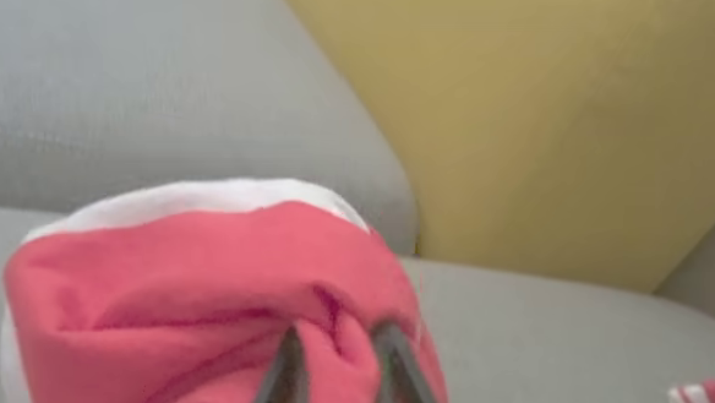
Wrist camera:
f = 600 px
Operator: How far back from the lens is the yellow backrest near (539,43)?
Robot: Estimated at 57.7 cm.
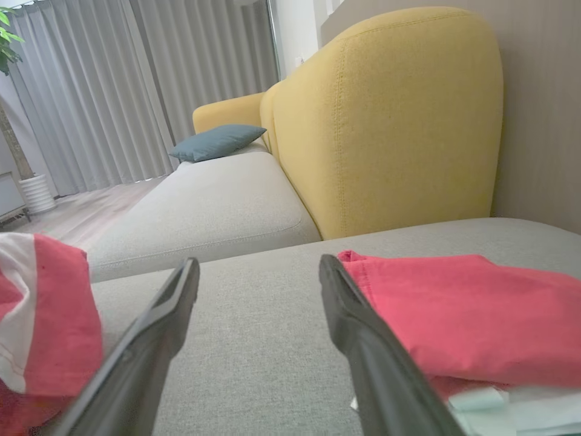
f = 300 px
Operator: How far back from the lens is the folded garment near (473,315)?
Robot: Estimated at 21.0 cm.
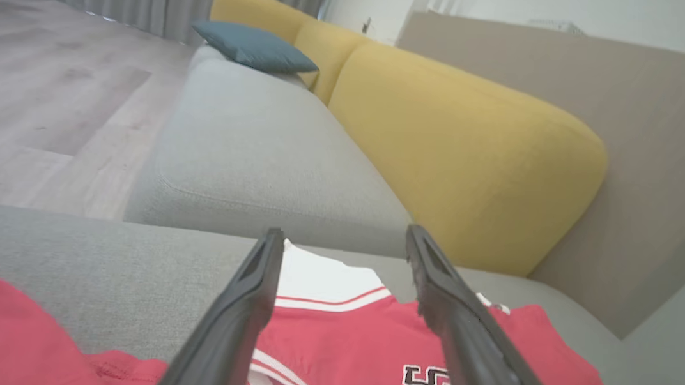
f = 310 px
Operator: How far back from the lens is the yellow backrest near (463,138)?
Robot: Estimated at 70.9 cm.
